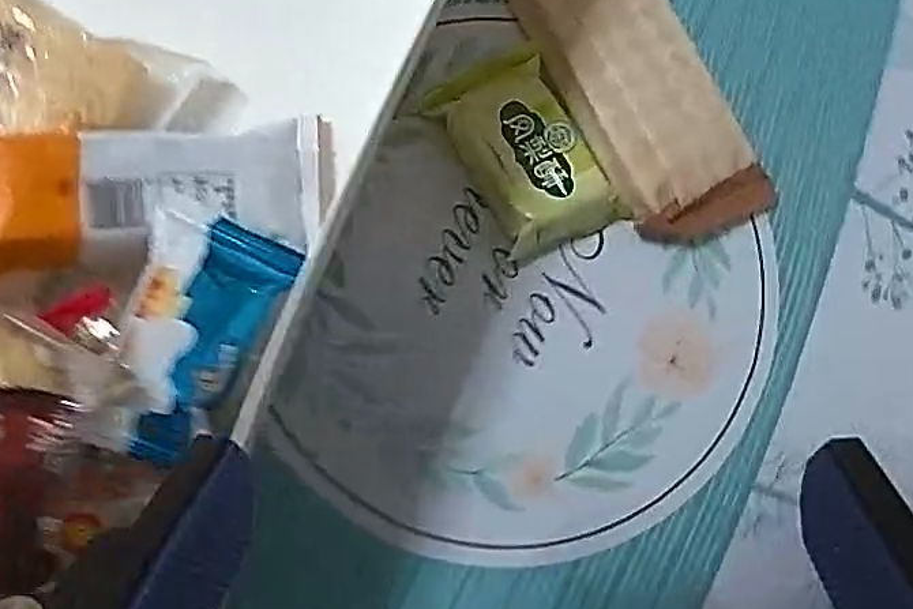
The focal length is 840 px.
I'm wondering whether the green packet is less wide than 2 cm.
no
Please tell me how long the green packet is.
approx. 7.0 cm
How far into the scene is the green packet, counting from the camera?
approx. 29.0 cm
